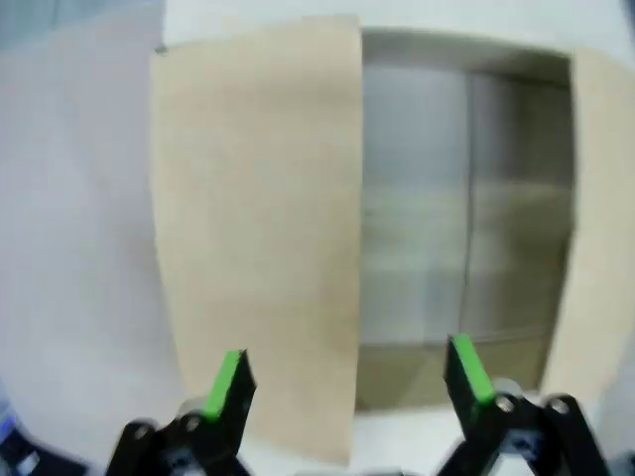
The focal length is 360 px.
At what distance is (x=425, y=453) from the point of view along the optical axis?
1.220ft

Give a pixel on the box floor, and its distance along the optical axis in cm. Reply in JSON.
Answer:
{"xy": [456, 198], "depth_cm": 29.4}

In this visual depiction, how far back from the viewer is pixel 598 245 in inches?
6.66

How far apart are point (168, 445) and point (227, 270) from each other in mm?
115

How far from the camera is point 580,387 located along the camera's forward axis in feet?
0.650

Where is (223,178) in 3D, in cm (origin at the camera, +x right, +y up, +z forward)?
(-4.9, 3.4, 18.2)

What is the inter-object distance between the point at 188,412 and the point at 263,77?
0.148m

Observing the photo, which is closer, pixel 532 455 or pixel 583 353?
pixel 532 455

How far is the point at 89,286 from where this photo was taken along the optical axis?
0.326 m

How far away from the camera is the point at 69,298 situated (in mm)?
331

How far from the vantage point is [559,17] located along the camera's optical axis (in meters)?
0.171

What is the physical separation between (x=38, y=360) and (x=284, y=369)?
402 mm

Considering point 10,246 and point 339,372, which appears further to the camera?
point 10,246

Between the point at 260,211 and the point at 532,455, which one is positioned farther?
the point at 260,211

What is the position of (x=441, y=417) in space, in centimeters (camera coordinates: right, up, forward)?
(13.9, -19.6, 35.6)

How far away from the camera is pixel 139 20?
0.851 ft

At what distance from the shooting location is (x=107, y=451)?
397 millimetres

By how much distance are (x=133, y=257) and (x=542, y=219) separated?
393 millimetres
